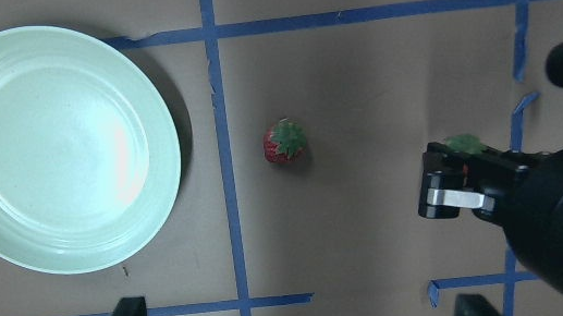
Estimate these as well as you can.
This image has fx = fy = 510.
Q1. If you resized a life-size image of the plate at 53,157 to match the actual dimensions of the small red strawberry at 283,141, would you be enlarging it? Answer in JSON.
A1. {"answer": "no"}

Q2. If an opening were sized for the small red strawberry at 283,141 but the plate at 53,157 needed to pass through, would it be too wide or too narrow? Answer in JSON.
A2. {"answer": "too narrow"}

